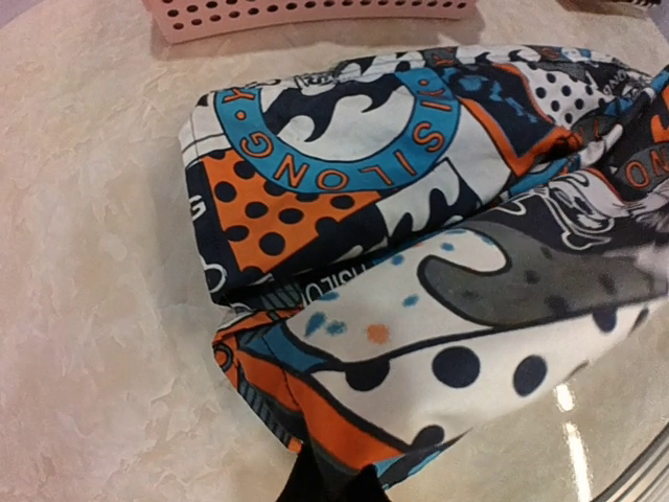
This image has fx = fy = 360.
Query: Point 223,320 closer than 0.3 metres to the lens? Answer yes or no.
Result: Yes
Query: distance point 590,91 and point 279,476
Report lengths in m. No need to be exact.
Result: Estimated: 0.39 metres.
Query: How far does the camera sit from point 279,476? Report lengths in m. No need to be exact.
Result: 0.20 metres from the camera.
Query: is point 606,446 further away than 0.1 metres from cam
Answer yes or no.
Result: Yes
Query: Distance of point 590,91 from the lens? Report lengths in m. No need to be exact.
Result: Looks like 0.24 metres.
